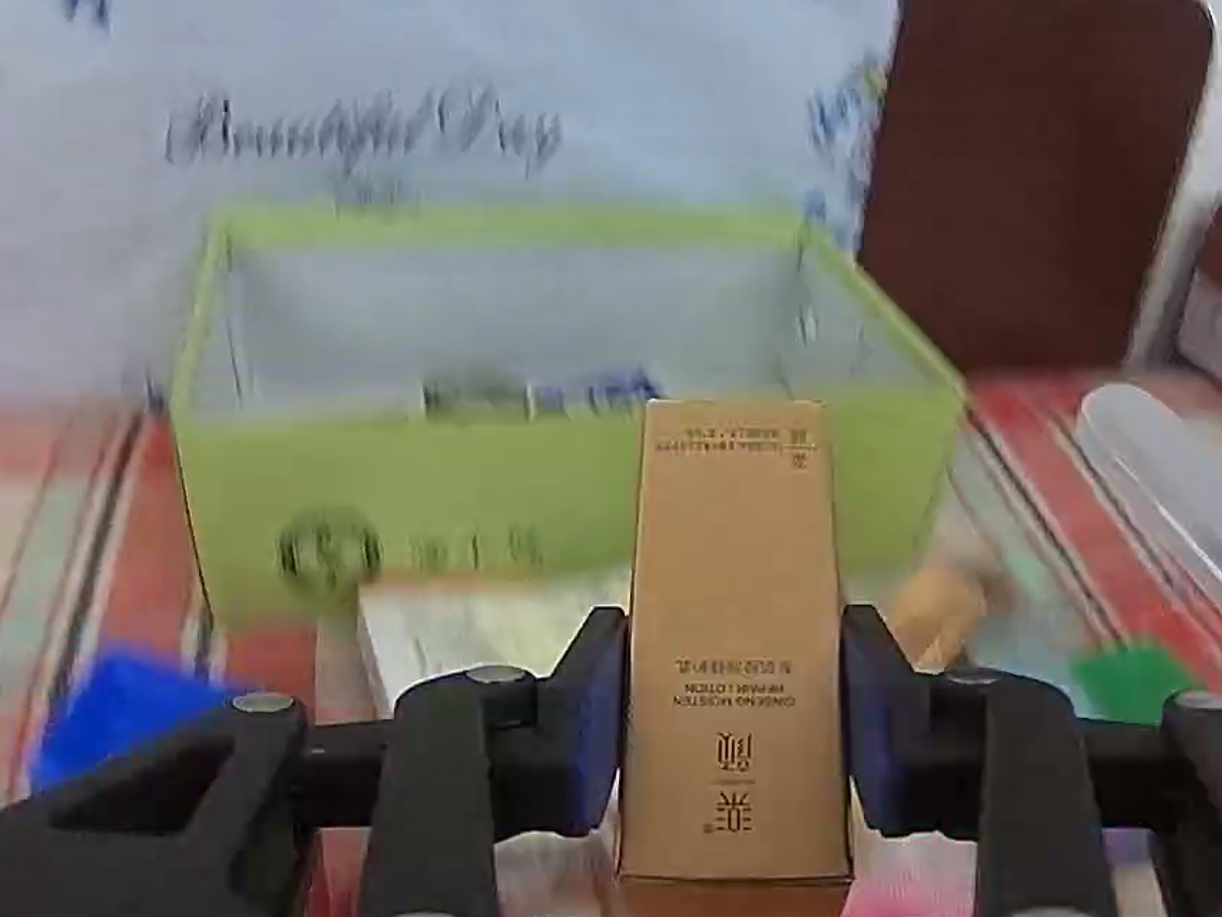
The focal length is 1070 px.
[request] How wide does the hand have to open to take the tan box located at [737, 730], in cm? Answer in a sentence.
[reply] The tan box located at [737, 730] has a width of 2.7 cm.
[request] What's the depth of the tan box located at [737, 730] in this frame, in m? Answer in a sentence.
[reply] Relative to the camera, the tan box located at [737, 730] sits at a depth of 0.127 m.
